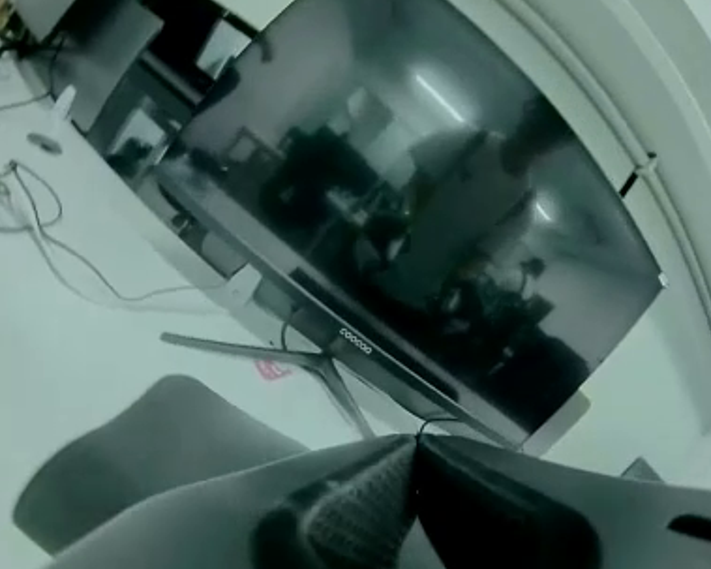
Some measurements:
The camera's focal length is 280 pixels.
The camera is separated from the monitor at pixel (419, 196) by 29 cm.
The scene depth at pixel (400, 297) is 32 cm.
The estimated distance from pixel (400, 297) to the monitor at pixel (419, 196) is 11 cm.
Pixel (556, 263) and pixel (374, 96) are 29 cm apart.
